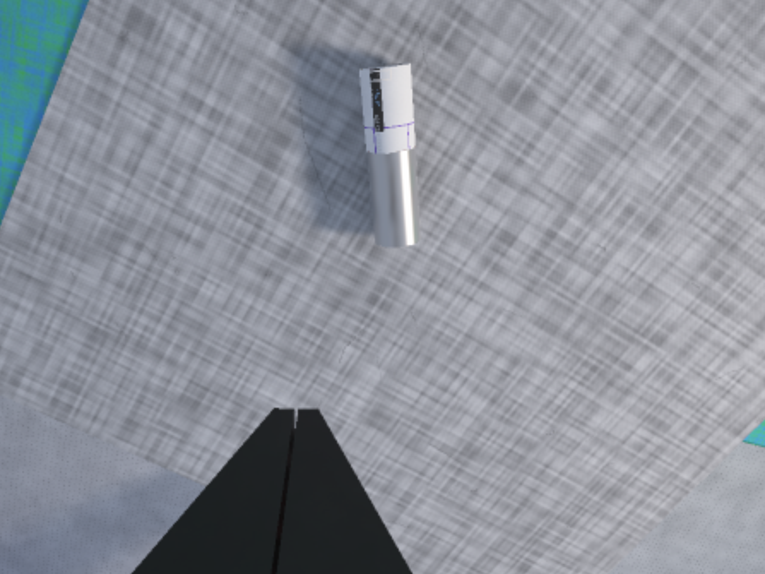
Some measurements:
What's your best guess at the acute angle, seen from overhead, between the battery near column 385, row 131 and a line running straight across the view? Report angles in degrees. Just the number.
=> 85
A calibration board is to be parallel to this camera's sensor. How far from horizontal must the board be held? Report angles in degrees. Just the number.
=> 22
